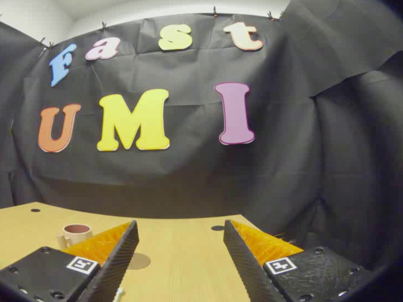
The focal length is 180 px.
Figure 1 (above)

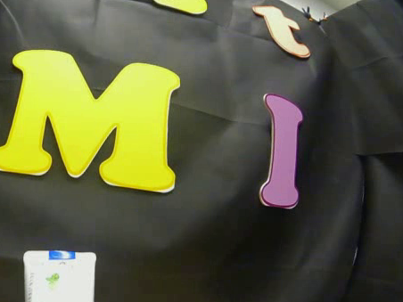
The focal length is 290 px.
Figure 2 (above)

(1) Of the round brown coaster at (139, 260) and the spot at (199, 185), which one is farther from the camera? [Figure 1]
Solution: the spot at (199, 185)
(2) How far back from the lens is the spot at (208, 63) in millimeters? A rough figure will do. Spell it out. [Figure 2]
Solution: six hundred ninety-five millimetres
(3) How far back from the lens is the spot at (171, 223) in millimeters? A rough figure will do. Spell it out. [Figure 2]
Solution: five hundred twenty-two millimetres
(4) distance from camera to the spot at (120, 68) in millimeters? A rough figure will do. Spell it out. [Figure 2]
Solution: five hundred sixty-six millimetres
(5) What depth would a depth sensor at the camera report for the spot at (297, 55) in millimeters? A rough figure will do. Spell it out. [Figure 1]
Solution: seven hundred seventy-nine millimetres
